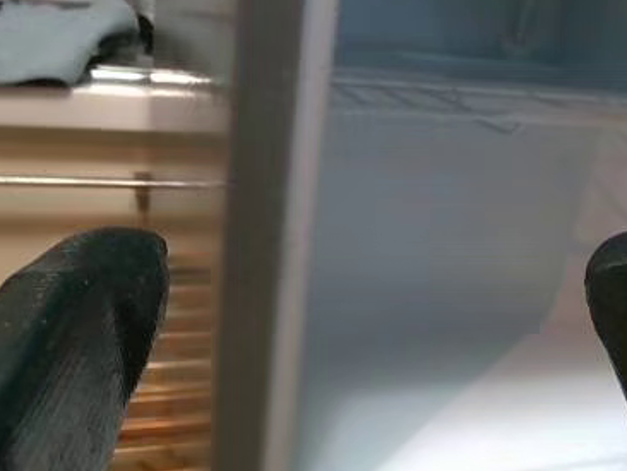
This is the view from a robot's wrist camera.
(1) Need to know if the point at 293,14 is further from the camera than the point at 432,451.
Solution: No
(2) Need to know if the point at 213,360 is further from the camera than the point at 523,434.
Solution: No
(3) Need to know if the point at 228,370 is further from the camera than the point at 59,52.
Solution: No
(4) Is the point at 86,399 less than 6 in out from the lens?
Solution: Yes
(5) In the actual world, the point at 213,360 is how far from the point at 293,14? Reply in plain English.
Solution: Approximately 5.2 in.
